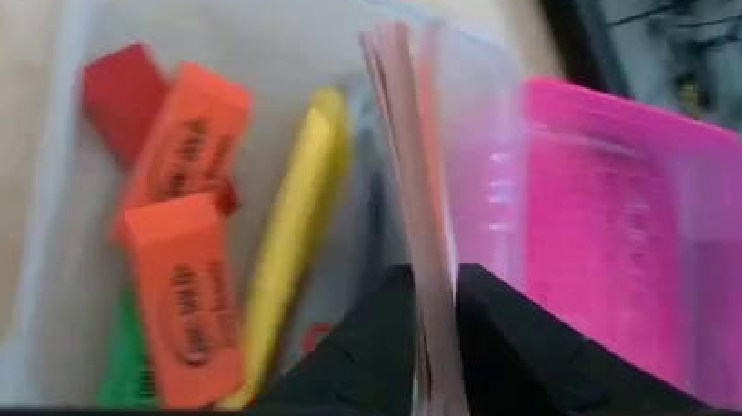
Say someone nudges the red eraser straight away from the middle of the picture. Would it slide right or left?
A: left
B: right
Answer: A
To make more packing room between the gripper and the red eraser, which direction should the red eraser be pushed, as seen from the camera, left or right?
A: left
B: right
Answer: A
